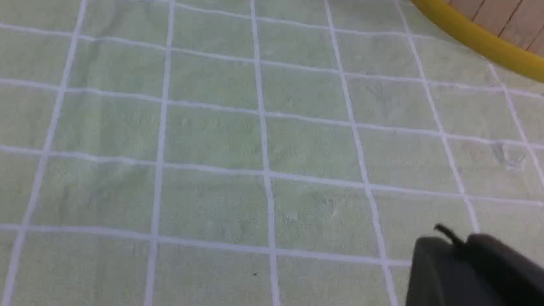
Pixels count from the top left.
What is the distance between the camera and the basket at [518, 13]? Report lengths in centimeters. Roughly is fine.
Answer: 35cm
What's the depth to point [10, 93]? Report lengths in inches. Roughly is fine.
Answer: 10in
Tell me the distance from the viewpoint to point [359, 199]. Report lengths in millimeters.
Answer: 270mm
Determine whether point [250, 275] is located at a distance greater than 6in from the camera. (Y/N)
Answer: Y
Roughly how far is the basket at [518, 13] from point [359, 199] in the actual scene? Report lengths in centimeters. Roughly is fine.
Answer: 16cm
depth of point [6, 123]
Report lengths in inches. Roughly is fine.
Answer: 10in
